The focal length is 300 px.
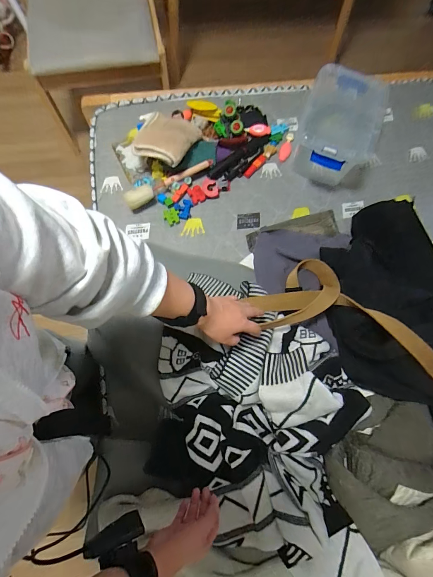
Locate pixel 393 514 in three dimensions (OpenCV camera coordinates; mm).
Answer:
(291, 371, 501)

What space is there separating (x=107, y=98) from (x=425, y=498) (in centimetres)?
128.9

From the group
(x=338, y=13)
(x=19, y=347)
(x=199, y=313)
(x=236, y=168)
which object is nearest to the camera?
(x=19, y=347)

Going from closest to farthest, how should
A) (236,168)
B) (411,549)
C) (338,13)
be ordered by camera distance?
(411,549) < (236,168) < (338,13)

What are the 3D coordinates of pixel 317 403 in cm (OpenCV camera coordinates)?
(18.3, 21.0, 55.5)

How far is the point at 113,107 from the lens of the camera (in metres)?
0.968

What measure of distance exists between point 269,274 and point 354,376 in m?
0.323

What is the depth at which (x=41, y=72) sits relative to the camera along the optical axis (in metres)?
1.157

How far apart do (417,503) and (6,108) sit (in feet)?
7.362

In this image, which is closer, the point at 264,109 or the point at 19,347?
the point at 19,347

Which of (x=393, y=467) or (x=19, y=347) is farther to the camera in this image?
(x=393, y=467)

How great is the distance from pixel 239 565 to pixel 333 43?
2.070m

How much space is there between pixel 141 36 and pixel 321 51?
0.988 meters

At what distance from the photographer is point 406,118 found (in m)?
0.961

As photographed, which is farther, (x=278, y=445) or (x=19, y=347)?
(x=278, y=445)

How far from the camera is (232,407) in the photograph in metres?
0.656

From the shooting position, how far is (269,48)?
5.353ft

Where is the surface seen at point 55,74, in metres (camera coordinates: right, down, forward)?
(-0.610, -0.811, 1.156)

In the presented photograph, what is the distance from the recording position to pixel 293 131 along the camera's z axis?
95.3 cm

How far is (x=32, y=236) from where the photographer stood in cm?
21.9

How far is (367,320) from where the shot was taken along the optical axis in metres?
0.609

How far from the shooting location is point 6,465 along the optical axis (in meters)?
0.198

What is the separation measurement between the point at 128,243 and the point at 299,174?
77.0cm
